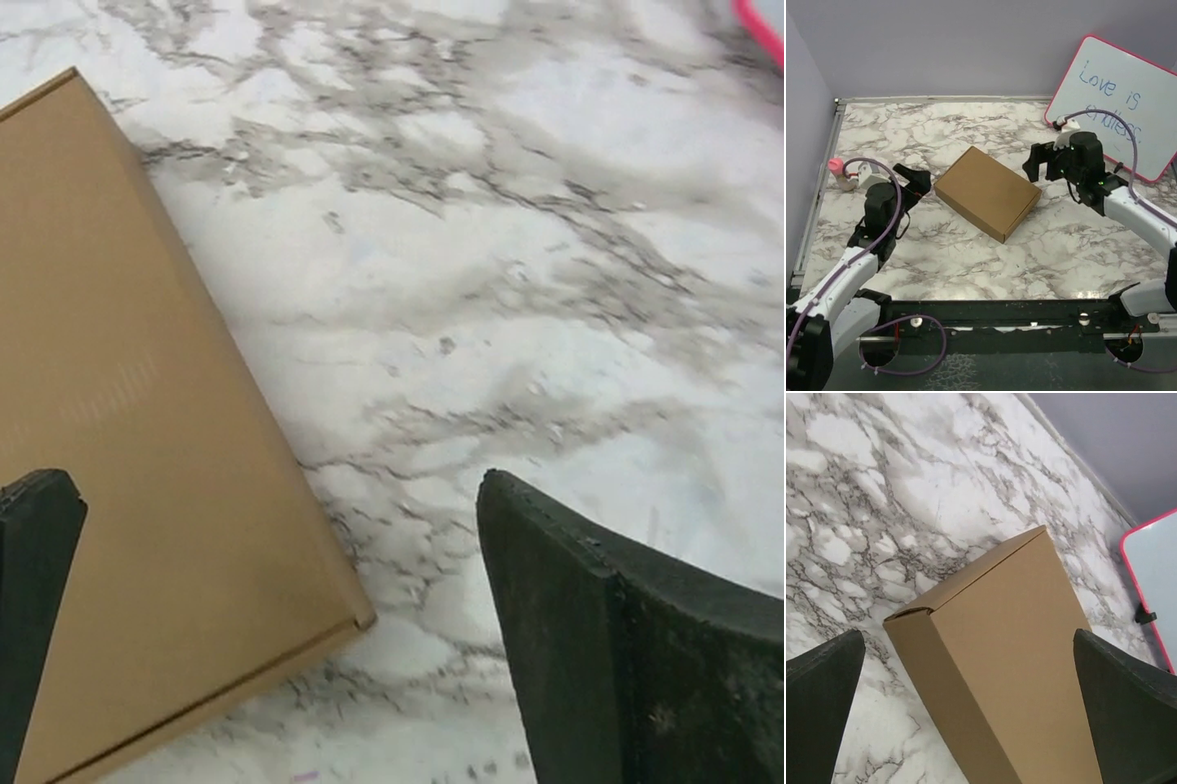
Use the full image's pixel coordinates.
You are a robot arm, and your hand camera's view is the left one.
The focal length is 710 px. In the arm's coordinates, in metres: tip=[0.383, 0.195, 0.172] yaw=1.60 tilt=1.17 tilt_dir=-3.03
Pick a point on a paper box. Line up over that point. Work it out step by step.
Paper box: pixel (10, 376)
Where the gripper would land: (357, 545)
Error right in the image ≈ -0.126 m
Error up in the image ≈ 0.062 m
Image right, in the arm's axes = (cos(yaw), sin(yaw)) = (cos(1.60), sin(1.60)) = (-0.029, 1.000)
Image up, in the arm's axes = (-sin(yaw), cos(yaw)) = (-1.000, -0.029)
Move = error right × image right + error up × image up = -0.126 × (-0.029, 1.000) + 0.062 × (-1.000, -0.029) = (-0.058, -0.128) m
Goal = tip + move = (0.383, 0.195) + (-0.058, -0.128) = (0.325, 0.067) m
Length of the move = √((-0.058)² + (-0.128)²) = 0.141 m
Already lined up (within 0.02 m)? 0.141 ≥ 0.02, so no
